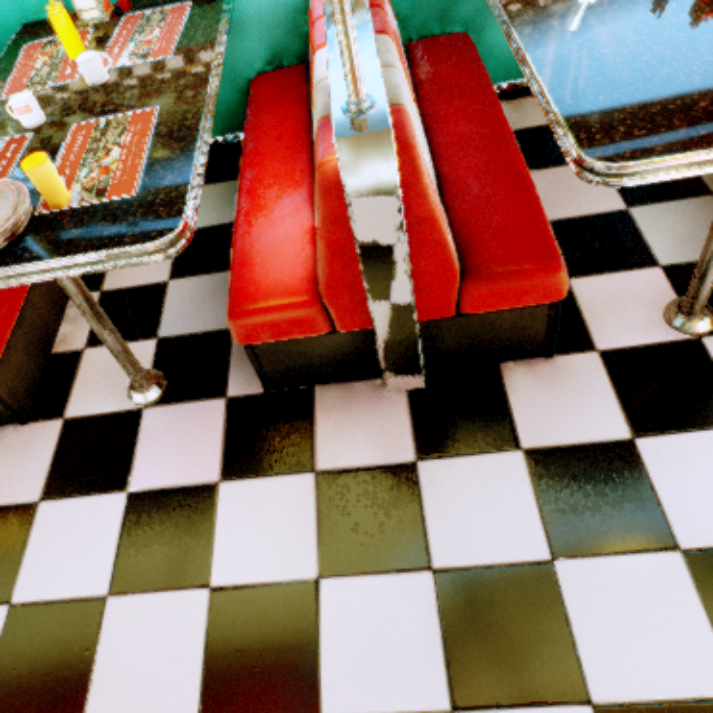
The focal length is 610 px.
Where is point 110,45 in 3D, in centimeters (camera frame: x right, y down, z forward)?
(-100, -126, 227)

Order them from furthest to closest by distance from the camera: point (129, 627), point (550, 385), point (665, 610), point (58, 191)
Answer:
point (550, 385) > point (129, 627) > point (665, 610) > point (58, 191)

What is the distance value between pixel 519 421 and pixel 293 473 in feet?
2.51

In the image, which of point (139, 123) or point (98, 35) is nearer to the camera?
point (139, 123)

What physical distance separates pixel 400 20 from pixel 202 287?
1.56 meters

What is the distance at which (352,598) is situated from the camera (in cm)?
188

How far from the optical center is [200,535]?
2.04 m

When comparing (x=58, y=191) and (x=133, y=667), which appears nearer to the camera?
(x=58, y=191)

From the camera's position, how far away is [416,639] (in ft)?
5.90

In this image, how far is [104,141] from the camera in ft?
6.05

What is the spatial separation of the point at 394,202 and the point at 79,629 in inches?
62.2

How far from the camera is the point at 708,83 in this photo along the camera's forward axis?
155 centimetres

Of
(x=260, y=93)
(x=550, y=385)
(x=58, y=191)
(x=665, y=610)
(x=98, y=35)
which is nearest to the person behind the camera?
(x=58, y=191)

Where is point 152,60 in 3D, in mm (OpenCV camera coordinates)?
(-768, -1113, 2126)

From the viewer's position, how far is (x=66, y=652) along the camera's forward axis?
1895 millimetres

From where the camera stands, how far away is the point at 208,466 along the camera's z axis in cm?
218

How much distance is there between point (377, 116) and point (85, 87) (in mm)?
1336

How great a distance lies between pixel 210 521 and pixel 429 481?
0.72 m

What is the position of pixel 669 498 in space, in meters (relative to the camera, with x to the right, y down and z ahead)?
(0.88, 0.39, 1.92)

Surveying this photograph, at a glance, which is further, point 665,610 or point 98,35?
point 98,35

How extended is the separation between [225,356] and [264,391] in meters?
0.27

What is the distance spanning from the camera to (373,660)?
178 centimetres

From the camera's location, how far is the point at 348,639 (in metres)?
1.82
